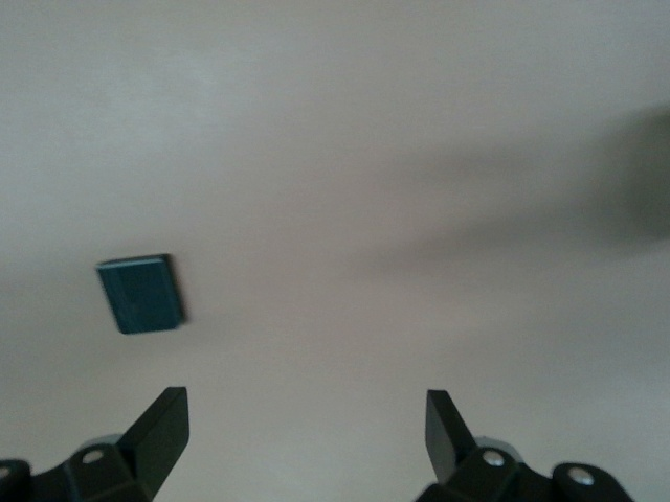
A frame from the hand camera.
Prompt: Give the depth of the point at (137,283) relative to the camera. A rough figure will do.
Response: 42 cm, roughly.

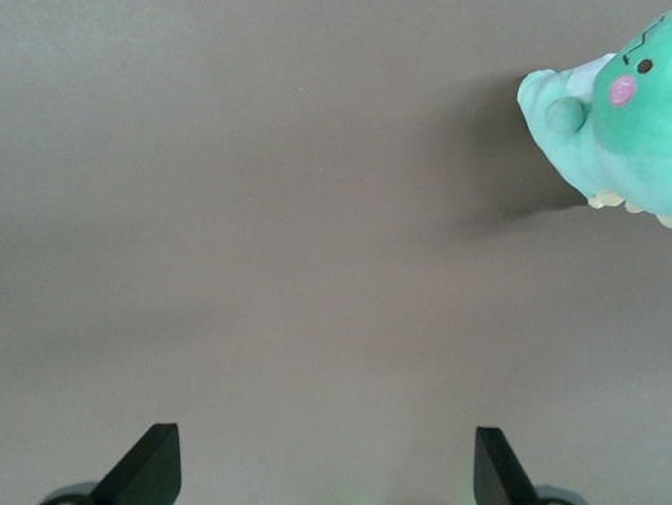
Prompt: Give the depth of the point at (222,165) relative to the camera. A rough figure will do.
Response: 45 cm, roughly.

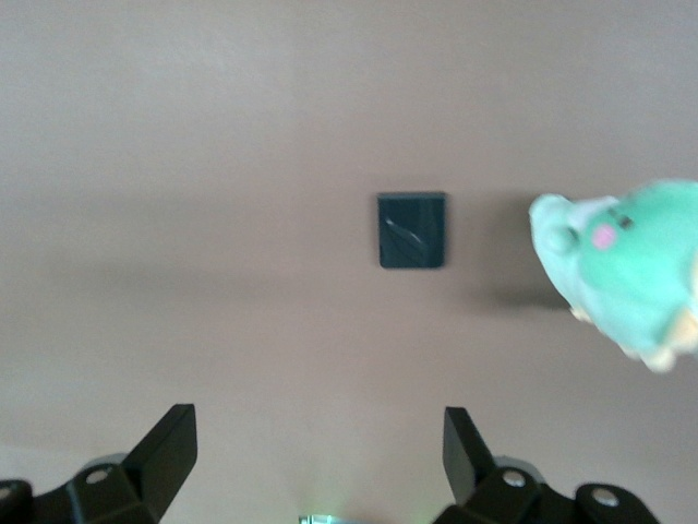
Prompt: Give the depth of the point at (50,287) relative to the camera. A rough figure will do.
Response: 57 cm, roughly.

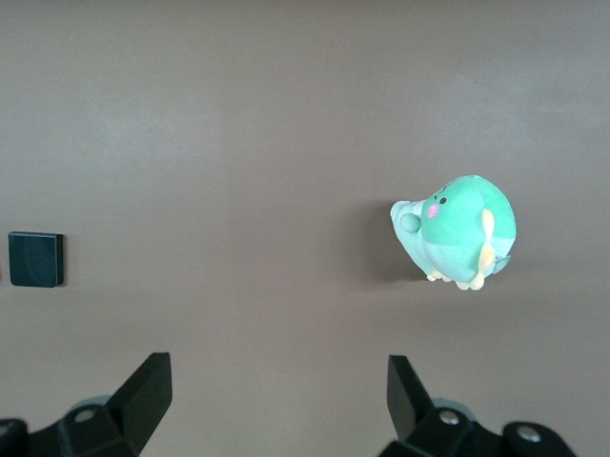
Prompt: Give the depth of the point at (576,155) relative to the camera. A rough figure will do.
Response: 57 cm, roughly.

